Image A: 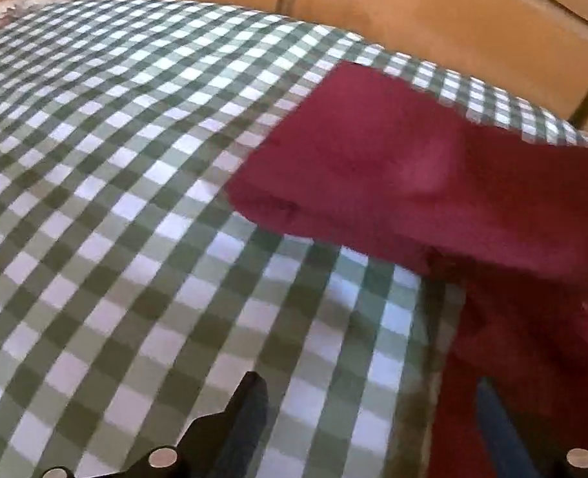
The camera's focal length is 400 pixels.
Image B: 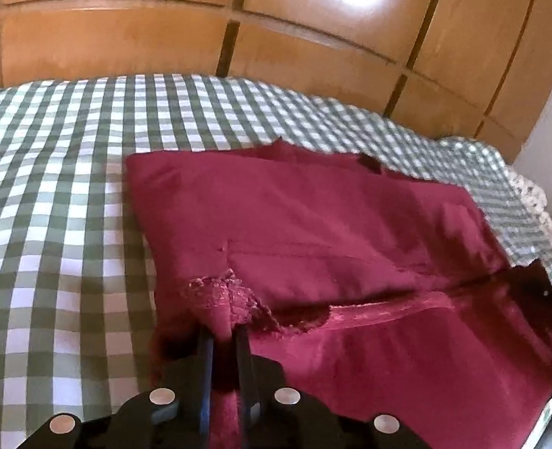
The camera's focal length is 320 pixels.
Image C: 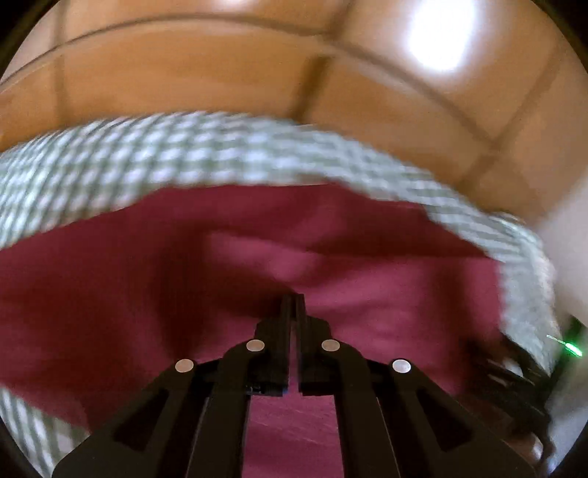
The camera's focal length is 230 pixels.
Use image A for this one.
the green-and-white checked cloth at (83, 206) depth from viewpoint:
7.4 inches.
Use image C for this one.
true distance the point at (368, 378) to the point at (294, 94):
11.9 inches.
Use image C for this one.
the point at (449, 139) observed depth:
11.8 inches.
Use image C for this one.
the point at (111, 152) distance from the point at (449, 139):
19.7 inches.
